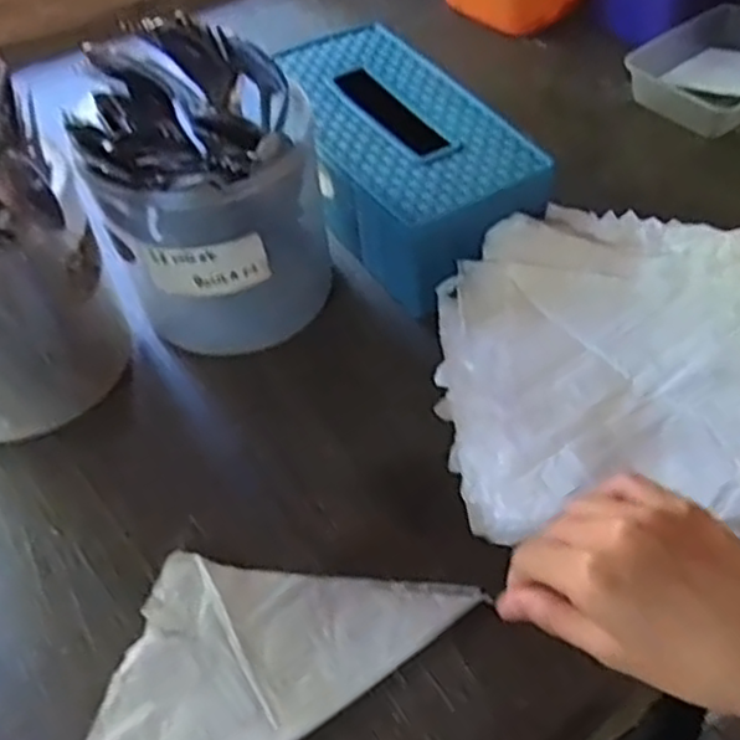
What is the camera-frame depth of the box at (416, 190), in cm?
60.9
